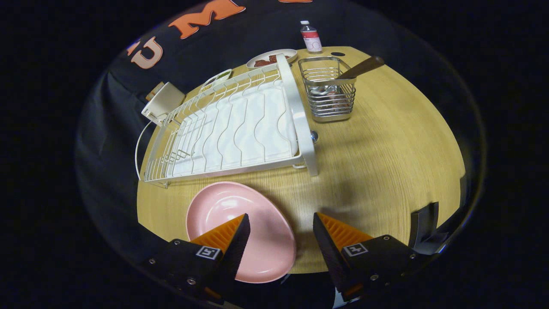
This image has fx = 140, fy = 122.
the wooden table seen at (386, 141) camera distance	6 inches.
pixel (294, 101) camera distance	4 inches.
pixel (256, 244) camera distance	6 inches.
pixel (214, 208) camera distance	8 inches.
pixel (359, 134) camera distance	7 inches.
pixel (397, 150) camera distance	6 inches.
